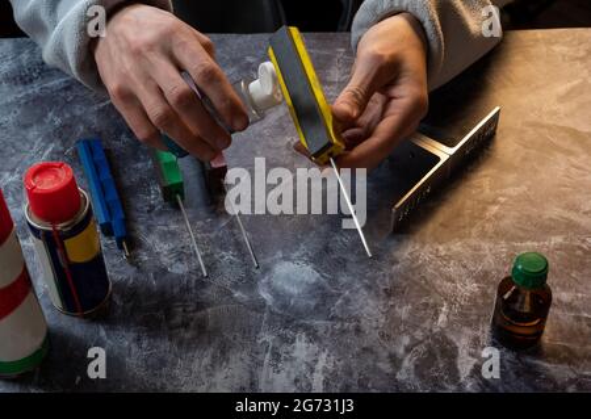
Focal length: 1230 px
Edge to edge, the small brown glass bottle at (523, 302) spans four centimetres.
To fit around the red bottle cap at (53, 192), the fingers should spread four centimetres.
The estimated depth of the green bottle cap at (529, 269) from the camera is ninety-two centimetres.
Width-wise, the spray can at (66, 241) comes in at five centimetres.
